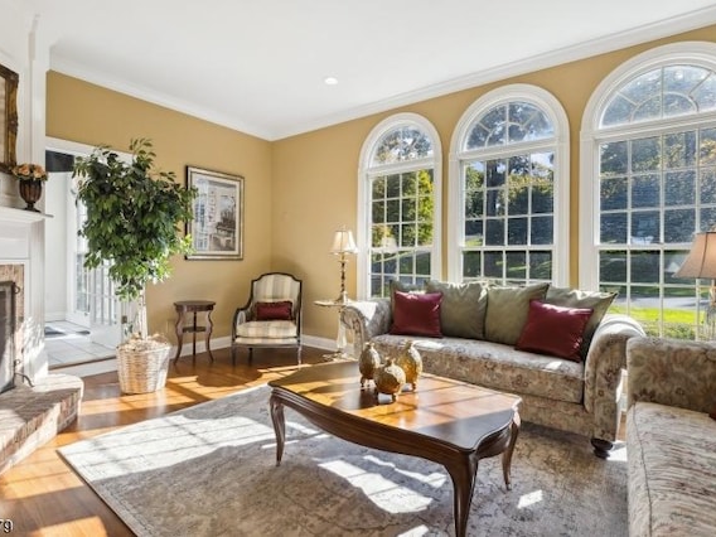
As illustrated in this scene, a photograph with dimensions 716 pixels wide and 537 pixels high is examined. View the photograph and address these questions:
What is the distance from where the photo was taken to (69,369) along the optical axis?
3.85 m

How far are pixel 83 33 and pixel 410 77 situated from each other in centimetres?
278

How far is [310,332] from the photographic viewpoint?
5361 millimetres

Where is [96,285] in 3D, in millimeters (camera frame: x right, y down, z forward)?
(-3146, 205, 4835)

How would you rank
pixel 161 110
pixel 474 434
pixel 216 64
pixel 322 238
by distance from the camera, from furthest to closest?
1. pixel 322 238
2. pixel 161 110
3. pixel 216 64
4. pixel 474 434

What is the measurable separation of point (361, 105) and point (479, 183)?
1686mm

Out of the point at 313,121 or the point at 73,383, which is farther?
the point at 313,121

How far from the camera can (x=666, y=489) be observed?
50.2 inches

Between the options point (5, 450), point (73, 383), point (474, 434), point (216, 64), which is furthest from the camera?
point (216, 64)

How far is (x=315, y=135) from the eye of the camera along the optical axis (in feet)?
17.2

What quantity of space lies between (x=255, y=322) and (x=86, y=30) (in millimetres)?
2951

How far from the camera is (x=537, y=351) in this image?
2.93 m

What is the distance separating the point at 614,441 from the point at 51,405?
343 cm

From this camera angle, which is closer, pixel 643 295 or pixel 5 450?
pixel 5 450

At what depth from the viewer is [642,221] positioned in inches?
130

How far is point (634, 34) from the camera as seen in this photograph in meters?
3.19

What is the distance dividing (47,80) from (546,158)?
14.5ft

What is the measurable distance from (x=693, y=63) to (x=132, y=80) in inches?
189

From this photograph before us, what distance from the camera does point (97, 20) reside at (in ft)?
9.77

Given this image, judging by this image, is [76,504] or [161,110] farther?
[161,110]

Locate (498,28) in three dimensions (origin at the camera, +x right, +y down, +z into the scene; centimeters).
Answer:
(107, -183, 314)

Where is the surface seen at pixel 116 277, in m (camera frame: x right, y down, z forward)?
(-2.05, 0.08, 3.42)

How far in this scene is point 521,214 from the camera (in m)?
3.82
